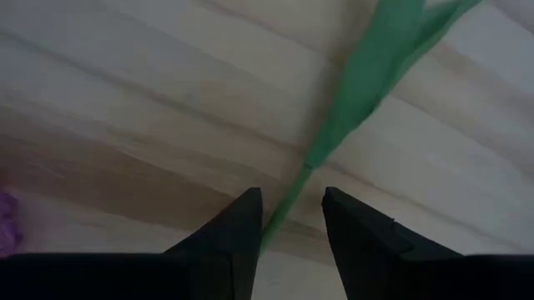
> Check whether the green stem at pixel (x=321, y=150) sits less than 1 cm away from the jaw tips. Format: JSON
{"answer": false}
